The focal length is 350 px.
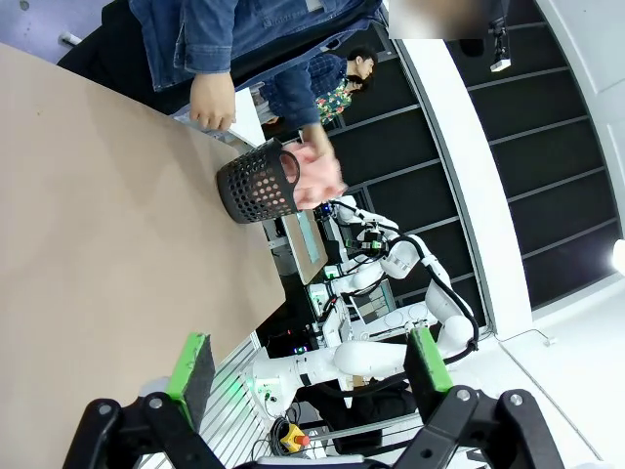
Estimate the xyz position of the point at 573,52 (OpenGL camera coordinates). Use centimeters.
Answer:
(346.8, 248.7, -326.9)

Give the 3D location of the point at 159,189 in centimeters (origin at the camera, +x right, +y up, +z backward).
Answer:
(-31.1, 10.5, -67.5)

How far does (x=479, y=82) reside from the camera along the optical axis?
384.8 cm

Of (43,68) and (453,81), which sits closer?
(43,68)

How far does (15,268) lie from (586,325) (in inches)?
188.07

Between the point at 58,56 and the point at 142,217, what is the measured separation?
177.1 centimetres

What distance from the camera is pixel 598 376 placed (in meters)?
2.391

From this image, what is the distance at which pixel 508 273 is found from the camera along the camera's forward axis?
4051mm

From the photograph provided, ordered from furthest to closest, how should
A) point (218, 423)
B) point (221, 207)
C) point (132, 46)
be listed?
point (221, 207), point (218, 423), point (132, 46)

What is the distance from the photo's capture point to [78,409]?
326mm

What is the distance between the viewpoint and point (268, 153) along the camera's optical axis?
93.0 centimetres

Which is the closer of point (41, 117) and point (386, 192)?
point (41, 117)

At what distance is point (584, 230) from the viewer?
3785 millimetres

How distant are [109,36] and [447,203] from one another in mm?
4345

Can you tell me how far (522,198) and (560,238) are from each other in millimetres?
786

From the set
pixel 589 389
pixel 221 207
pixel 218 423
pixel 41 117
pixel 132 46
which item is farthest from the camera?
pixel 589 389

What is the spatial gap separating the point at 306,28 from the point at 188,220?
0.493 metres

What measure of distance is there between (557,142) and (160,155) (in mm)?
4780

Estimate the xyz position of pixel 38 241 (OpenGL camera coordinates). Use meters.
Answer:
(-0.341, -0.002, -0.349)

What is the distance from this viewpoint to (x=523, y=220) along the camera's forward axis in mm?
3951

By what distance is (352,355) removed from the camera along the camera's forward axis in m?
0.985

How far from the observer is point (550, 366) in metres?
3.017

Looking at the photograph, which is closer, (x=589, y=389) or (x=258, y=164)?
(x=258, y=164)
